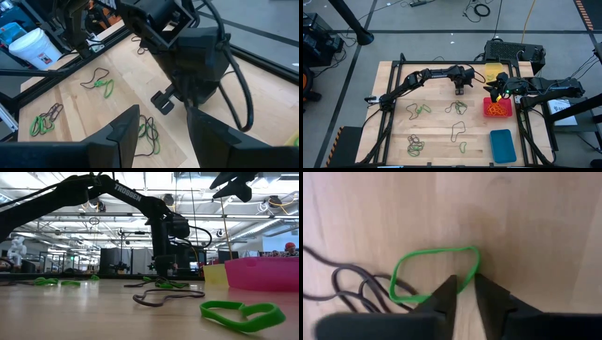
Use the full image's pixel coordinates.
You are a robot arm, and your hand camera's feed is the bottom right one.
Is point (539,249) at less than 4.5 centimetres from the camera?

No

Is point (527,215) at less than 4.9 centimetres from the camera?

No

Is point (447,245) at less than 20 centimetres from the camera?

Yes

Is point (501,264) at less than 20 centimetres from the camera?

Yes

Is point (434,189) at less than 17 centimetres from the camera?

Yes

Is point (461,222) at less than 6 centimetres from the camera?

No

